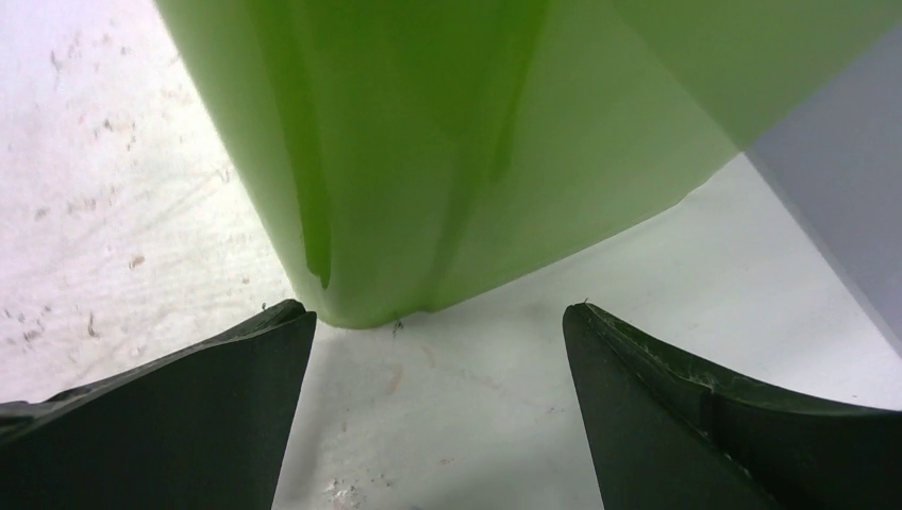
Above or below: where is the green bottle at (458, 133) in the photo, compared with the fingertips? above
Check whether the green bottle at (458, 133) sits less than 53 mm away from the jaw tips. no
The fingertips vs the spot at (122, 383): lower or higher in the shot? higher
